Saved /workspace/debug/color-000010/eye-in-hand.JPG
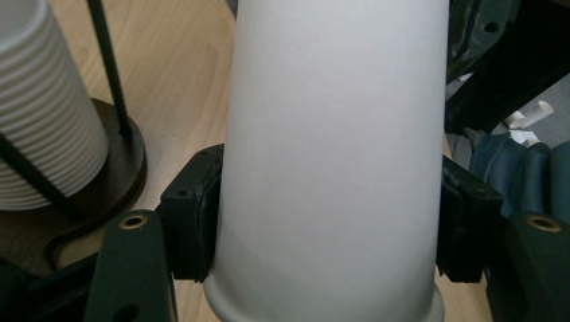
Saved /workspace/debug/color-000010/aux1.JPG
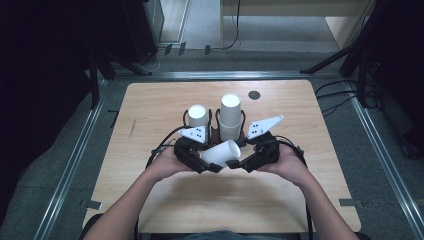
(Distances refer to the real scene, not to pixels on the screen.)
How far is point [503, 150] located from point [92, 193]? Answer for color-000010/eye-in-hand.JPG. 34.9 cm
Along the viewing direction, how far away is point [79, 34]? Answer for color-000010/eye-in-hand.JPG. 26.1 cm
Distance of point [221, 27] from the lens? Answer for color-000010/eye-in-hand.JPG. 31.3 cm
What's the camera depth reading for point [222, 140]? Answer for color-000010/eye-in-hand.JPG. 23.2 cm
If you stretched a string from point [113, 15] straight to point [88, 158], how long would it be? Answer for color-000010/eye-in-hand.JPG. 19.3 cm
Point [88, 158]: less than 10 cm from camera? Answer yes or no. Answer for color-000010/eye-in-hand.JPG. No
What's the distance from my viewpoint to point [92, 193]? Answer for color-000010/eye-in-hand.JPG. 17.5 cm
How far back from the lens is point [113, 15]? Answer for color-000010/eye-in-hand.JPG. 28.5 cm
